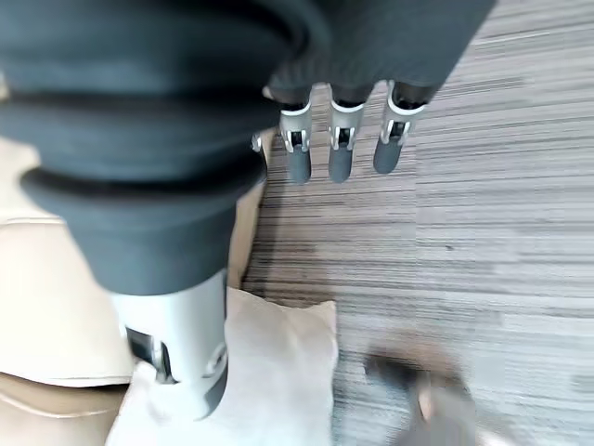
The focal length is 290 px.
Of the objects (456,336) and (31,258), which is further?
(456,336)

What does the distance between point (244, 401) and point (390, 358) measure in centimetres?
33.5

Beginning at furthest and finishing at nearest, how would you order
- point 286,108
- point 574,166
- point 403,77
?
point 574,166 > point 286,108 > point 403,77

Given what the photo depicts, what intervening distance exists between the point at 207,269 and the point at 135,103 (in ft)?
0.11

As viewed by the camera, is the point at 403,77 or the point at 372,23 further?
the point at 403,77

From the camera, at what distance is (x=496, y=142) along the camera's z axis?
0.64 m

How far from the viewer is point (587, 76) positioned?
622mm

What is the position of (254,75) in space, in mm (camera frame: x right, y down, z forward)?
(-6, -32, 57)

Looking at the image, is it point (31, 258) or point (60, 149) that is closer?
point (60, 149)

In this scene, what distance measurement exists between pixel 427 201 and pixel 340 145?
545mm

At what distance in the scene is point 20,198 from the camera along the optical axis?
40.9 centimetres

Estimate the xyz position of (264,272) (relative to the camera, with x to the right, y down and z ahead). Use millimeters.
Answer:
(-46, 83, 703)

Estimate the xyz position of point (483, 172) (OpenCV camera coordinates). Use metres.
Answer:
(0.424, -0.140, 0.628)

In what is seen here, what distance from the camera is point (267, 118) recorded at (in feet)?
0.22

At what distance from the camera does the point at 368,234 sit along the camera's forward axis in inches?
25.96

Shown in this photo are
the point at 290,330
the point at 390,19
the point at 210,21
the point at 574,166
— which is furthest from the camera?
the point at 574,166

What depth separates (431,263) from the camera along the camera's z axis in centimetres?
60.4

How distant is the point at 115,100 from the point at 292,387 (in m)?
0.46

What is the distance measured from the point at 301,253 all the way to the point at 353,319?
0.18m

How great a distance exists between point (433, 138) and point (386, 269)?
0.33 meters

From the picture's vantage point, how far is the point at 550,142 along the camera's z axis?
60.6 centimetres

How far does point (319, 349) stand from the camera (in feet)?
1.69

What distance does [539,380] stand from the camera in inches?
19.57
